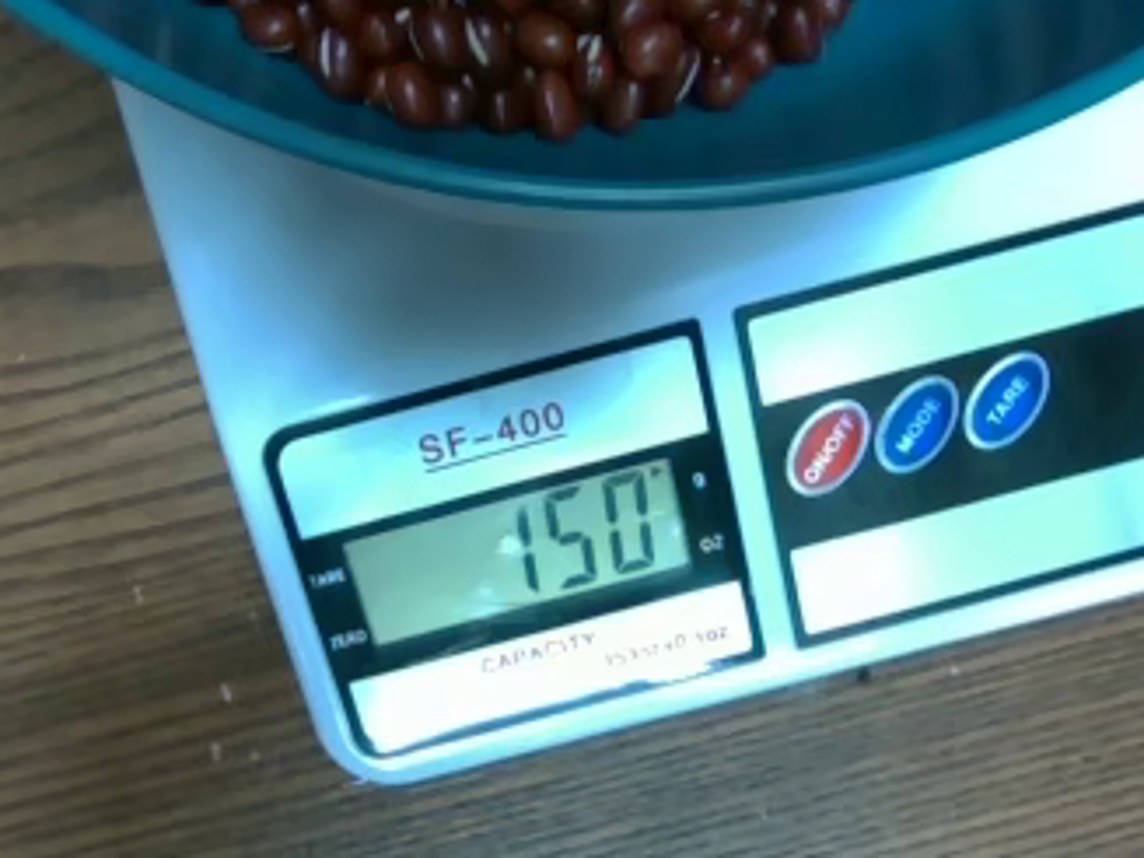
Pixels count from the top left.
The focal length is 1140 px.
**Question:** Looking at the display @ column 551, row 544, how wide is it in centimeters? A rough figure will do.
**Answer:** 2

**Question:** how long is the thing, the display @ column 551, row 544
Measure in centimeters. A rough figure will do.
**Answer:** 5

